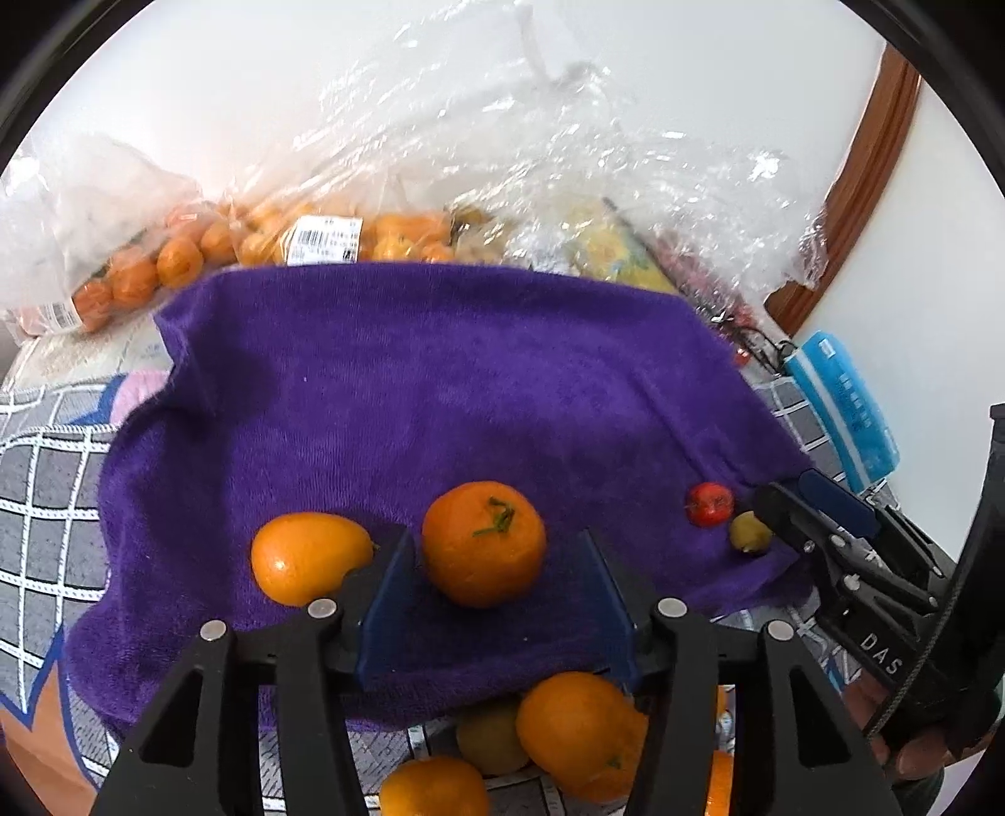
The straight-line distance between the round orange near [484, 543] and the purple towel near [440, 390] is 4 in.
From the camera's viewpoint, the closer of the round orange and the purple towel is the round orange.
